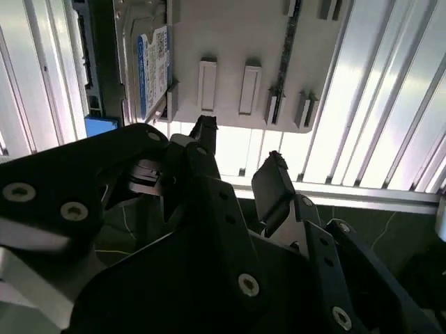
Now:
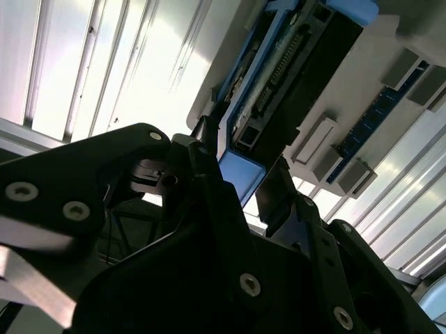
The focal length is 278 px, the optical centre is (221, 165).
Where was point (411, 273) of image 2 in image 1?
[426, 190]
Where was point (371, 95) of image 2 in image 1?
[281, 30]
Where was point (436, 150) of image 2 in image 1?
[382, 56]
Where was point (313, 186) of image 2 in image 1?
[275, 133]
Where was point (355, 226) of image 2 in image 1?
[338, 158]
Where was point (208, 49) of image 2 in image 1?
hidden
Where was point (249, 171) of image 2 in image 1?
[101, 127]
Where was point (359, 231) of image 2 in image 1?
[345, 162]
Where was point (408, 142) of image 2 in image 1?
[348, 59]
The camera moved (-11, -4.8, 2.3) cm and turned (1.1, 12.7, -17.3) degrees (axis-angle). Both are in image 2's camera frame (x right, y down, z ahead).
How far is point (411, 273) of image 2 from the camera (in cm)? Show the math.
Same point in image 1: (426, 190)
Lens distortion: small
Without the rotation = (426, 190) rotated by (-1.1, -12.7, 17.3) degrees = (330, 237)
Shift in x = 330 - 411 = -81 px
Pixels from centre = 330 - 221 = 109 px
Depth = (focal length * move right - pixels from centre * move ahead) / shift = (278 * (-11) - 109 * 2.3) / (-81) = (-3058 - 250.7) / (-81) = -3308.7 / (-81) = 40.8 cm
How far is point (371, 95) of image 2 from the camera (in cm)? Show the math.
Same point in image 1: (281, 30)
Lens distortion: small
Without the rotation = (281, 30) rotated by (-1.1, -12.7, 17.3) degrees = (254, 55)
Shift in x = 254 - 371 = -117 px
Pixels from centre = 254 - 221 = 33 px
Depth = (focal length * move right - pixels from centre * move ahead) / shift = (278 * (-11) - 33 * 2.3) / (-117) = (-3058 - 75.9) / (-117) = -3133.9 / (-117) = 26.8 cm
